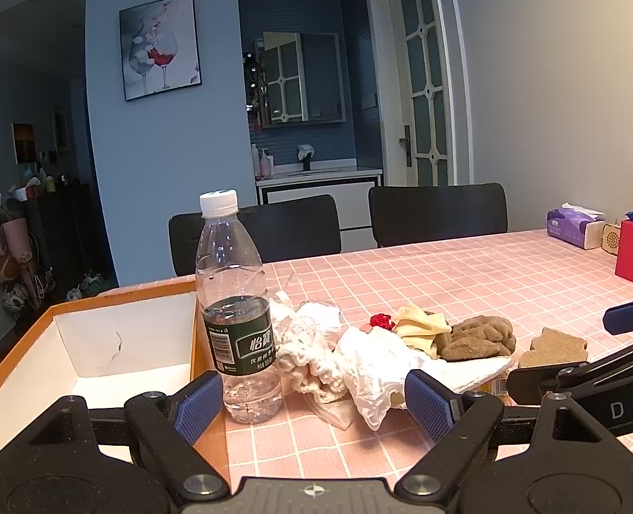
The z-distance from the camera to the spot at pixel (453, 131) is 136.5 cm.
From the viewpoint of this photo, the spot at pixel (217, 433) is 30.7 cm away.
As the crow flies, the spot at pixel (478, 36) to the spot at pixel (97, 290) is 324.0 cm.
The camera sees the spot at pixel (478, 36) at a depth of 108.2 cm.
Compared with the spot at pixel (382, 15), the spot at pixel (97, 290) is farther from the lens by 103.7 cm.
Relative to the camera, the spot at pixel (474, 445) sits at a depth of 6.8 cm.
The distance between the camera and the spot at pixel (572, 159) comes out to 82.8 cm.
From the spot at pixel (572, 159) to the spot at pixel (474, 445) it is 106.4 cm.
